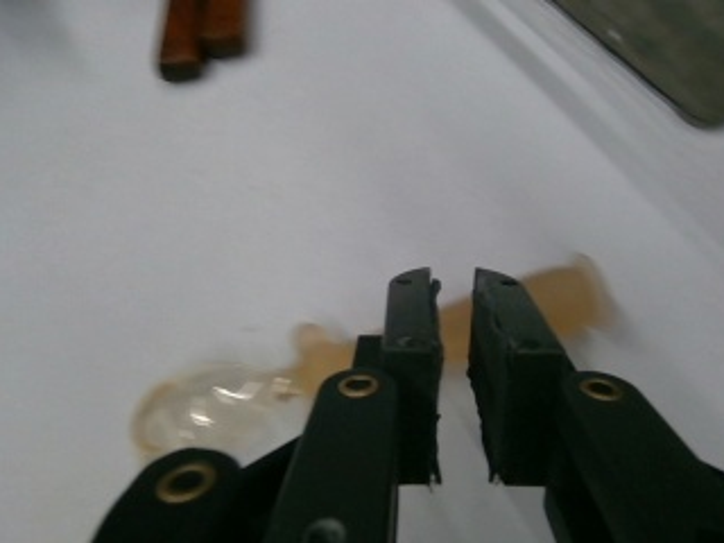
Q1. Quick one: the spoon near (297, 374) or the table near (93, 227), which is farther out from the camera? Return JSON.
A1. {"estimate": "table"}

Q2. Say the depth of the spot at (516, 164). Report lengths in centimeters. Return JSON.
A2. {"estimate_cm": 15.4}

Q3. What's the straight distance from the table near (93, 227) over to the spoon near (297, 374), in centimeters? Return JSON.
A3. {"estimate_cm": 9.3}

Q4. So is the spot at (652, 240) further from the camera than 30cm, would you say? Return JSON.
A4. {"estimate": false}

